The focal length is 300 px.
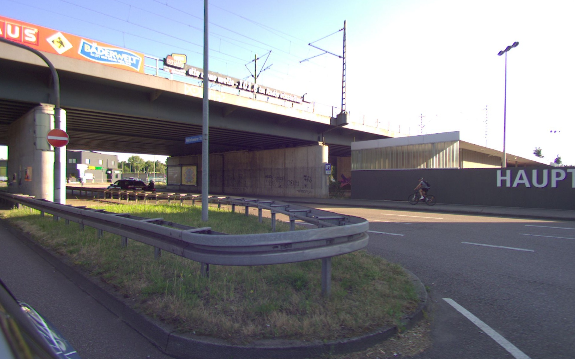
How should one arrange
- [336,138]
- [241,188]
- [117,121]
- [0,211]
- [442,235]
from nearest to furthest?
[442,235] → [0,211] → [117,121] → [336,138] → [241,188]

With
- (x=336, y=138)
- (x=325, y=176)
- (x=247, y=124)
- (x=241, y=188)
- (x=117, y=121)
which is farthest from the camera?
(x=241, y=188)

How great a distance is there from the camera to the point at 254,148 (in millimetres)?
34939

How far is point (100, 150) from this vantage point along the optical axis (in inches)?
1428

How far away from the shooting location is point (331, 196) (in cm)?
2782

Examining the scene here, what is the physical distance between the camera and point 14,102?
14651mm

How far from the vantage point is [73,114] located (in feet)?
56.1

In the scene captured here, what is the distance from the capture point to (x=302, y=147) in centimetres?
2840

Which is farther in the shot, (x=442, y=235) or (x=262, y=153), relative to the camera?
(x=262, y=153)

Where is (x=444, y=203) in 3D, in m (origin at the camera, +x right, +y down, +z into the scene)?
(10.45, 1.55, 19.28)

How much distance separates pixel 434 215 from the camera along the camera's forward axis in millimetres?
15574

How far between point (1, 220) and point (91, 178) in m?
72.5

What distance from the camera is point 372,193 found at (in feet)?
80.2

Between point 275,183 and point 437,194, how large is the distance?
49.3ft

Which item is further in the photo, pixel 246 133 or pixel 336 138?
pixel 336 138

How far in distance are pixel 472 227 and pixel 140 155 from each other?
4131 cm

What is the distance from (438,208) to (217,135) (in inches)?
661

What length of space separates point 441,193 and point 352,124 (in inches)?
405

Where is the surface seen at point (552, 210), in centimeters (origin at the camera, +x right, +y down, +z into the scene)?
(1491, 173, 1657)

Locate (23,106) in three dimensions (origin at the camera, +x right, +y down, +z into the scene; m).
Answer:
(-13.18, -3.55, 15.16)

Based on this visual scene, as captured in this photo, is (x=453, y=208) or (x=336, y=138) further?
(x=336, y=138)

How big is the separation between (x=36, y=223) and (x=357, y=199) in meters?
21.4

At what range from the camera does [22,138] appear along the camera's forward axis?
1582 centimetres
